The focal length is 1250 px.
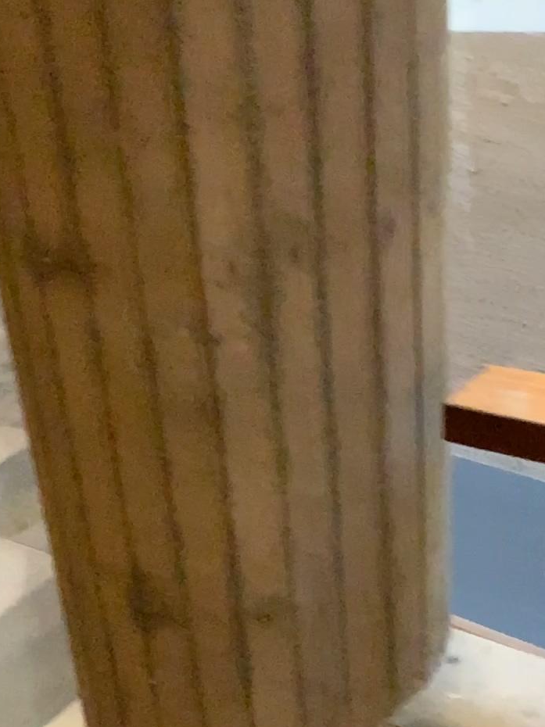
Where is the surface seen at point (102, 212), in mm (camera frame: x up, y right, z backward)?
(149, -169, -1239)

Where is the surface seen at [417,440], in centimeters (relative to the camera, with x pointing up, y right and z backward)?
(-9, 17, -146)

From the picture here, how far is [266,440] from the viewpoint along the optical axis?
1334 millimetres

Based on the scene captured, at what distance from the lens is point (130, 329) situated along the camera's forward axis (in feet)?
4.21

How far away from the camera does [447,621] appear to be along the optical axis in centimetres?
168

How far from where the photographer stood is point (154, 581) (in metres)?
1.41

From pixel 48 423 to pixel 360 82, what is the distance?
506mm

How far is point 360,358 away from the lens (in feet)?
4.41

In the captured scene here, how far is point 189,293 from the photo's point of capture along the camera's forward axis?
1.26m

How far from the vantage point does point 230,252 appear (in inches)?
48.7

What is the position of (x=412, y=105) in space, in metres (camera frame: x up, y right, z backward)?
(0.26, 0.14, -1.31)

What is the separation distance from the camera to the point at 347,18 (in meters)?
1.19

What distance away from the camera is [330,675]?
1480 millimetres
